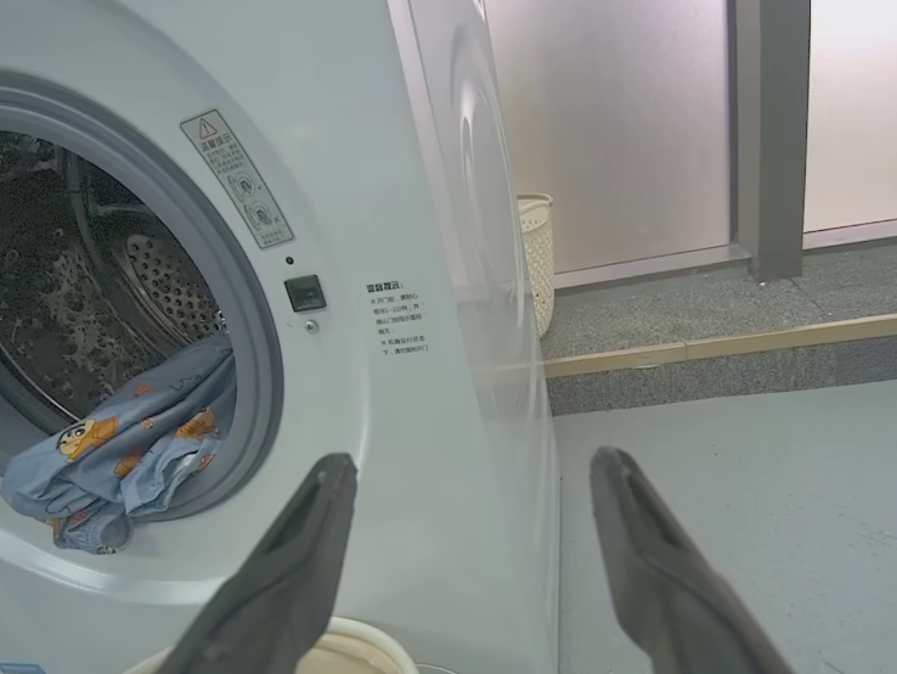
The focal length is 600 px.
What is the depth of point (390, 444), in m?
0.42
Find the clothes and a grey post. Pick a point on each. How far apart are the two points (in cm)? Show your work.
Clothes: at (123, 459), depth: about 49.1 cm
Grey post: at (769, 107), depth: about 105.4 cm
Offset across the image: about 98.8 cm
Depth offset = 105.4 - 49.1 = 56.3 cm
Straight-line distance = sqrt(offset across the image^2 + depth offset^2) = sqrt(98.8^2 + 56.3^2) = 113.7 cm
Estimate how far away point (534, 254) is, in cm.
104.6
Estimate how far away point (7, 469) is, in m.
0.46
